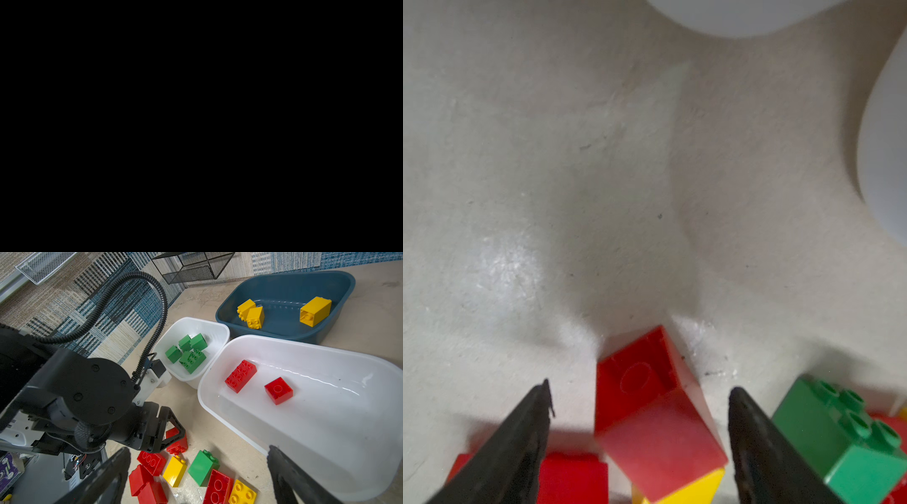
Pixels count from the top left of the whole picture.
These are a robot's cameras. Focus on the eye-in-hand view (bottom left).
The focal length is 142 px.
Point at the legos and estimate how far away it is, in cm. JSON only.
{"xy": [239, 376], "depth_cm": 29.9}
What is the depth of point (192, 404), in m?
0.35
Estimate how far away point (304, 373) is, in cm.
25.3
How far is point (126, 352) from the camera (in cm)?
74.9
